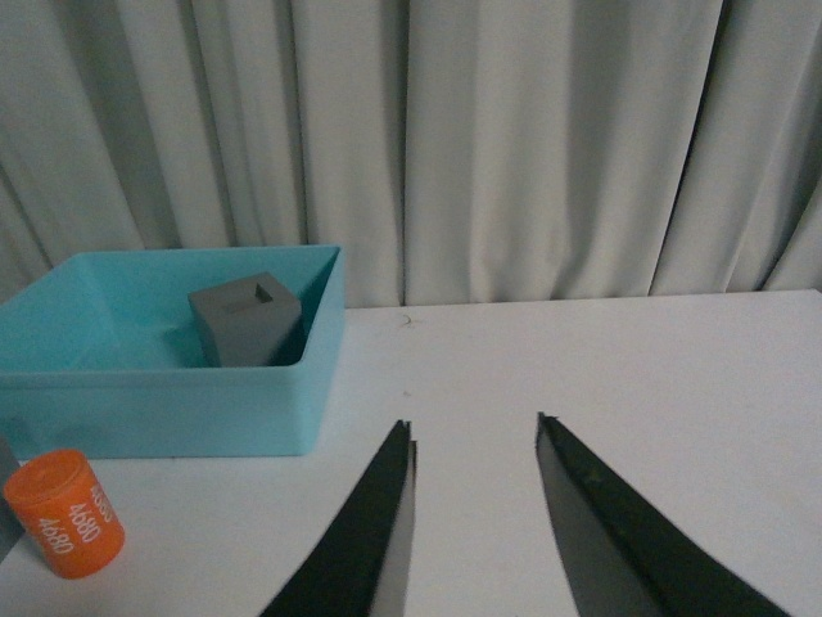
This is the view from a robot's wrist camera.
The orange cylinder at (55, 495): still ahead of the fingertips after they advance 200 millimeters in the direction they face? No
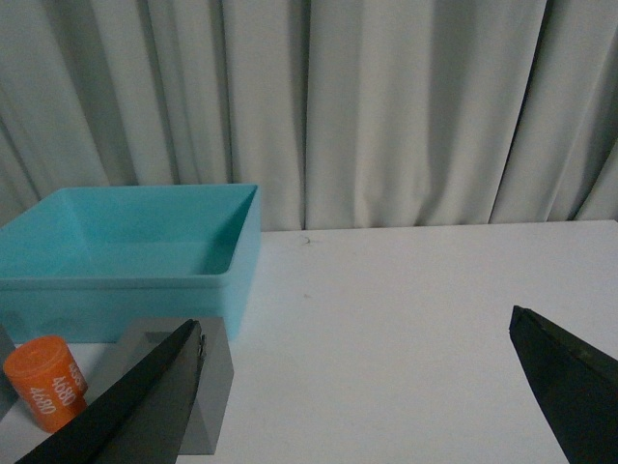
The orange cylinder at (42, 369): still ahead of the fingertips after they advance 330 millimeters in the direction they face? No
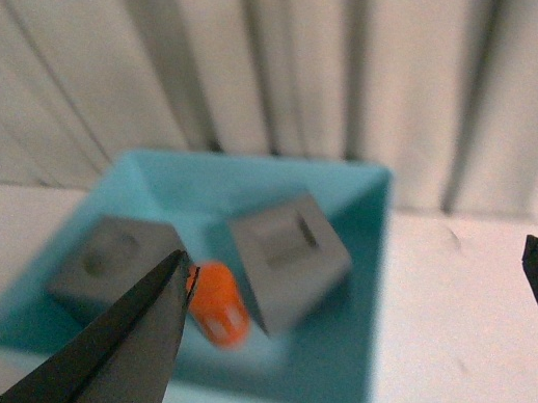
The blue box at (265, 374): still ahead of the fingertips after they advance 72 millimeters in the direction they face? Yes
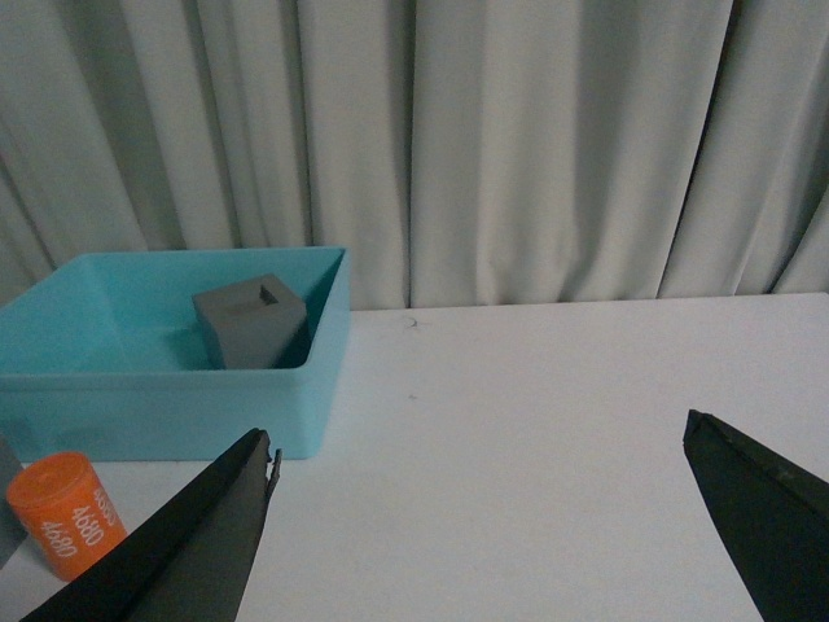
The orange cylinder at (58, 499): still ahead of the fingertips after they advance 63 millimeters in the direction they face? Yes
